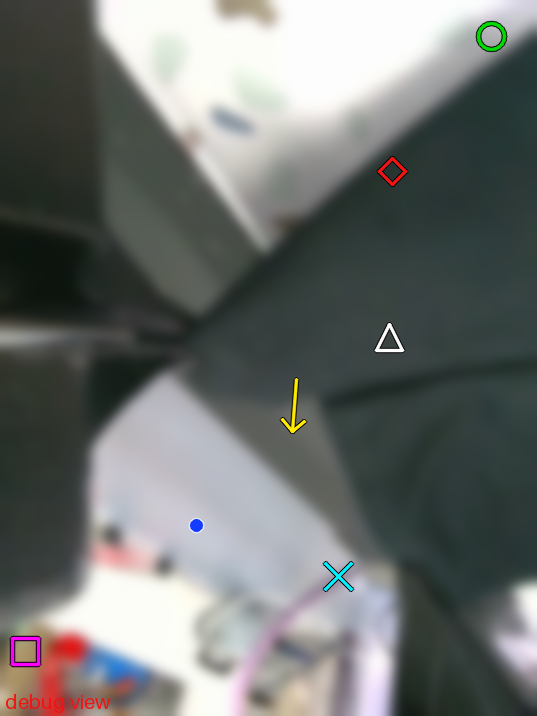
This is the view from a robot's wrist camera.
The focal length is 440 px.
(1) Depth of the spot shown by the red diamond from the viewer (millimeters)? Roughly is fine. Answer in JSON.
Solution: {"estimate_mm": 144}
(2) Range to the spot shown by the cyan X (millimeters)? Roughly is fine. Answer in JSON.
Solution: {"estimate_mm": 487}
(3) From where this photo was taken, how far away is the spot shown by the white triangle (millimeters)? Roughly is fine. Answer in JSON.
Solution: {"estimate_mm": 195}
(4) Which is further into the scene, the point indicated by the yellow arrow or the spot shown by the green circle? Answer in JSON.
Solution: {"estimate": "point indicated by the yellow arrow"}
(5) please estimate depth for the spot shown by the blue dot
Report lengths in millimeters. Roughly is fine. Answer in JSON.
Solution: {"estimate_mm": 511}
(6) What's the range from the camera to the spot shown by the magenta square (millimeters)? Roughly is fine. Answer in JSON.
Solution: {"estimate_mm": 1981}
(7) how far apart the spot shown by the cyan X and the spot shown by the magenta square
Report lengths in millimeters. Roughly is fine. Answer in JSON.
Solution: {"estimate_mm": 2190}
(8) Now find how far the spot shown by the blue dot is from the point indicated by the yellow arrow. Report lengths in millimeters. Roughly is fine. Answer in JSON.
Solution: {"estimate_mm": 286}
